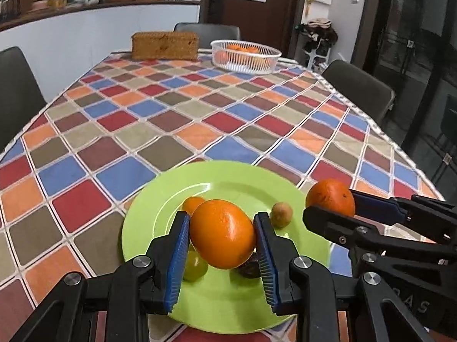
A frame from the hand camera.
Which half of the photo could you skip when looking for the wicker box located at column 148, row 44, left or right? Right
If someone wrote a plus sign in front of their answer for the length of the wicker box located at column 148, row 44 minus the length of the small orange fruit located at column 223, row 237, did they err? No
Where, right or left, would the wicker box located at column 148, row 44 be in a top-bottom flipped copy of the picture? Left
